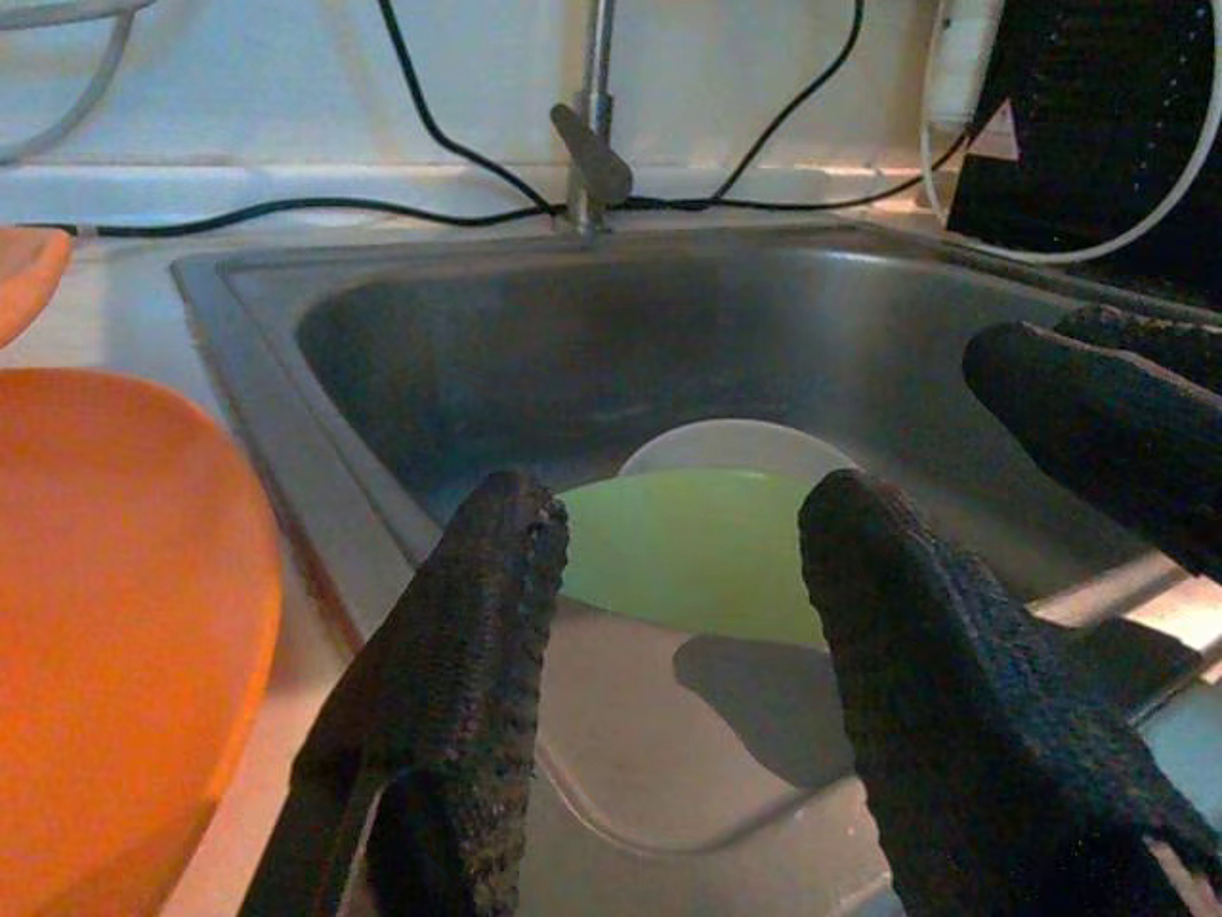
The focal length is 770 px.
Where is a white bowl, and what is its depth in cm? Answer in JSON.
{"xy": [711, 444], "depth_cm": 48.8}
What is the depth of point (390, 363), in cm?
42.5
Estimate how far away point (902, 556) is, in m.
0.080
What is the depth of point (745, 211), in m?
0.661
